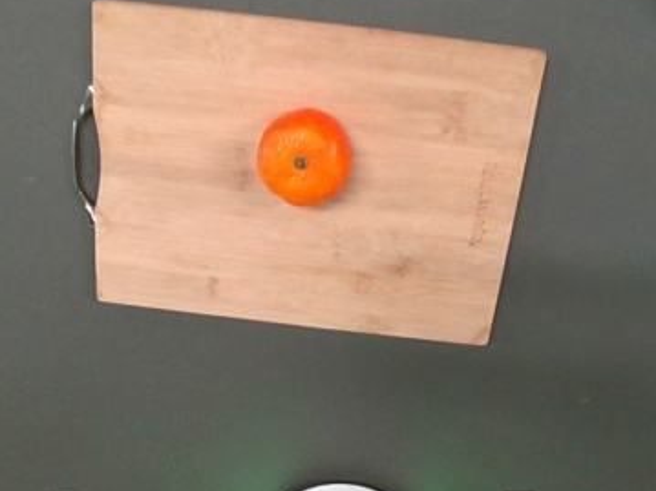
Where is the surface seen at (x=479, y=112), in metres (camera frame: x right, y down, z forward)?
(0.113, -0.099, 0.528)

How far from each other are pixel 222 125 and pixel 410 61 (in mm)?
148

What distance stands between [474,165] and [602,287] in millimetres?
155

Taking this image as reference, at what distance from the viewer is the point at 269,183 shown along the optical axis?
0.502 metres

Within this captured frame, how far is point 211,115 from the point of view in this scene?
540 mm

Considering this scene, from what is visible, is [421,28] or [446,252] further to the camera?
[446,252]

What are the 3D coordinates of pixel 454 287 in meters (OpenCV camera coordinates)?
(0.103, 0.035, 0.576)

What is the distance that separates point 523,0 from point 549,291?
229 millimetres

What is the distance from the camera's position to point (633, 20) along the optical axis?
1.688 feet

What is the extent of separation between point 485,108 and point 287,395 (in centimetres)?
29.7

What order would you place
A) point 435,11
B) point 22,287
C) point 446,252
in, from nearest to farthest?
point 435,11, point 446,252, point 22,287

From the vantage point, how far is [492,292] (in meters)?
0.576

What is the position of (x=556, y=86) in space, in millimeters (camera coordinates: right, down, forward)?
(172, -119, 532)

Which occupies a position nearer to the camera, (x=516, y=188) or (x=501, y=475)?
(x=516, y=188)

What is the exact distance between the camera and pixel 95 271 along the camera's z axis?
1.932 ft

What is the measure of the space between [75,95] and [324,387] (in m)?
0.315

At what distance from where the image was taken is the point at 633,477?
637 millimetres

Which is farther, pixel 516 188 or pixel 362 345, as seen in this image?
pixel 362 345

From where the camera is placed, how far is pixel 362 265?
1.878 ft

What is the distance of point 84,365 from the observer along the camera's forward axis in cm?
62.7

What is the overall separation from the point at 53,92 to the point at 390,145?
0.859 ft

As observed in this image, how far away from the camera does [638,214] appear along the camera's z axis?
1.835ft

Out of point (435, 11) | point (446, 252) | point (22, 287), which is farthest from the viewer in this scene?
point (22, 287)
